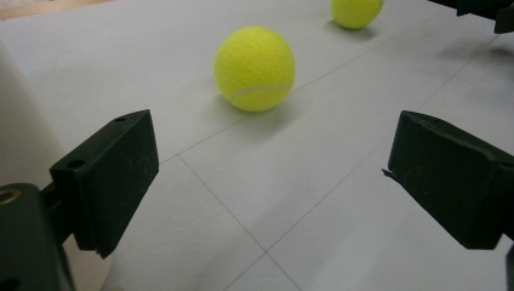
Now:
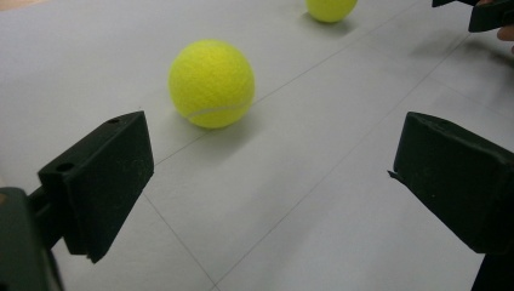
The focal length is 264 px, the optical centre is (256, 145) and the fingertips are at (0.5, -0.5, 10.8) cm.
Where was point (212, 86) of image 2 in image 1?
[261, 65]
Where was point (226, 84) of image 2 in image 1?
[273, 63]
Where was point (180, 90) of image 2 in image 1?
[228, 69]
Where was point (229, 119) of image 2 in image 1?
[271, 102]
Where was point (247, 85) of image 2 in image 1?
[291, 68]
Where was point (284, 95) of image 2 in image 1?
[317, 87]
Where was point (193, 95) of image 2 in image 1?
[242, 73]
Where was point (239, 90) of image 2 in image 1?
[284, 71]
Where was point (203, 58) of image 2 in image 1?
[252, 39]
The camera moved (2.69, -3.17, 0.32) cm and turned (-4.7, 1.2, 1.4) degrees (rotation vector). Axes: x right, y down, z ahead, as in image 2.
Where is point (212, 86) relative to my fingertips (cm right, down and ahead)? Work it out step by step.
Same point in image 1: (261, 65)
Lens distortion: small
Without the rotation = (261, 65) rotated by (4.7, -1.2, -1.4) degrees = (253, 41)
Shift in y = 41 - 86 = -45 px
Pixels from centre = 41 - 145 = -104 px
Depth = (focal length * move down - pixels from centre * move ahead) / shift = (264 * (-3.17) - (-104) * 0.32) / (-45) = (-836.88 - (-33.28)) / (-45) = -803.6 / (-45) = 17.9 cm
Right of the camera = (x - centre x) * depth / focal length = (212 - 256) * 17.9 / 264 = -3.0 cm
Down from the camera = (y - centre y) * depth / focal length = (86 - 145) * 17.9 / 264 = -4.0 cm
Offset = (right, down, depth) - fingertips = (-3.0, -4.0, 17.9) - (0.5, -0.5, 10.8) = (-3.5, -3.5, 7.1) cm
Is that point where the fingertips would close? no
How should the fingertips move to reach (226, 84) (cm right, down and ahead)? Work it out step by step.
Same point in image 1: (273, 63)
Lens distortion: small
Without the rotation = (273, 63) rotated by (4.7, -1.2, -1.4) degrees = (266, 38)
Shift in y = 38 - 84 = -46 px
Pixels from centre = 38 - 145 = -107 px
Depth = (focal length * move down - pixels from centre * move ahead) / shift = (264 * (-3.17) - (-107) * 0.32) / (-46) = (-836.88 - (-34.24)) / (-46) = -802.64 / (-46) = 17.4 cm
Right of the camera = (x - centre x) * depth / focal length = (226 - 256) * 17.4 / 264 = -2.0 cm
Down from the camera = (y - centre y) * depth / focal length = (84 - 145) * 17.4 / 264 = -4.0 cm
Offset = (right, down, depth) - fingertips = (-2.0, -4.0, 17.4) - (0.5, -0.5, 10.8) = (-2.5, -3.5, 6.6) cm
Is that point where the fingertips would close? no
